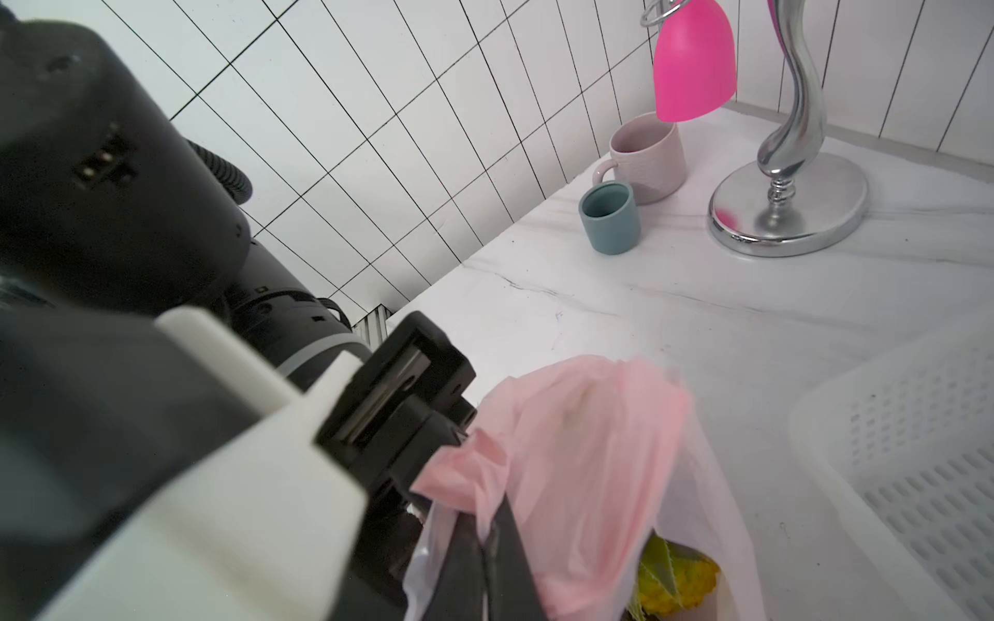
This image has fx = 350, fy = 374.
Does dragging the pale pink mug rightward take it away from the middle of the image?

Yes

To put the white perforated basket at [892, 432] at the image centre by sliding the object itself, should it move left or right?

Left

